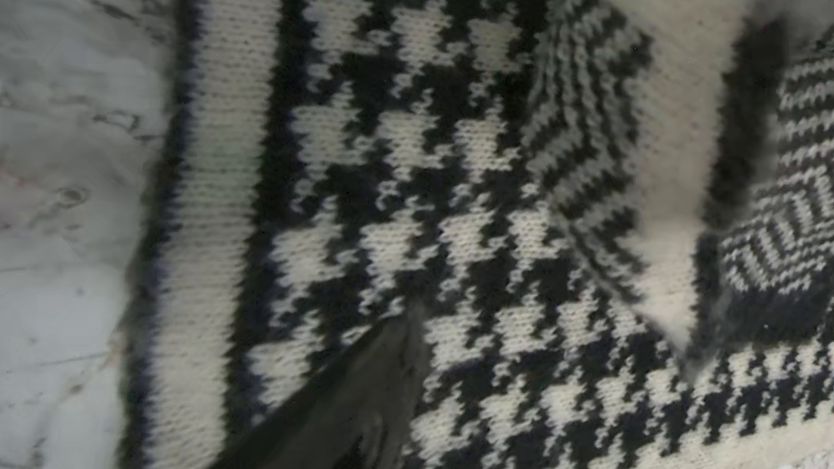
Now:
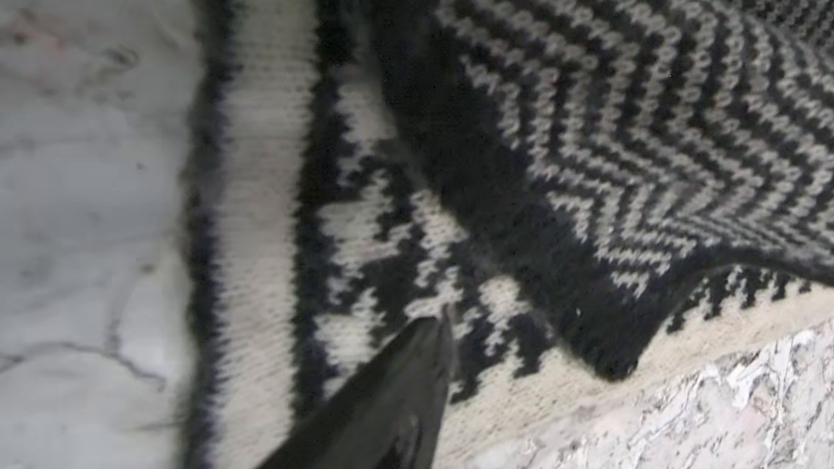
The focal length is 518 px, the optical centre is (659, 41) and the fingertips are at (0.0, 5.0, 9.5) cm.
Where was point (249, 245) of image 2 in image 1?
[183, 383]
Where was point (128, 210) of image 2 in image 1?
[64, 333]
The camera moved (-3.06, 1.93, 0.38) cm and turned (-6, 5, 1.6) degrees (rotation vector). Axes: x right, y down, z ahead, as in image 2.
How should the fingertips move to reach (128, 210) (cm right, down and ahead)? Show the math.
Match in image 1: (64, 333)
Lens distortion: small
Without the rotation = (64, 333) rotated by (6, -5, -1.6) degrees = (-4, 310)
Shift in x = -4 - 128 = -132 px
Pixels from centre = -4 - 659 = -663 px
Depth = (focal length * move right - pixels from centre * move ahead) / shift = (518 * (-3.06) - (-663) * 0.38) / (-132) = (-1585.08 - (-251.94)) / (-132) = -1333.14 / (-132) = 10.1 cm
Right of the camera: about -10.4 cm
Down from the camera: about 3.1 cm
Offset = (right, down, depth) - fingertips = (-10.4, 3.1, 10.1) - (0.0, 5.0, 9.5) = (-10.4, -1.9, 0.6) cm
Would closing now pinch that exact spot? no
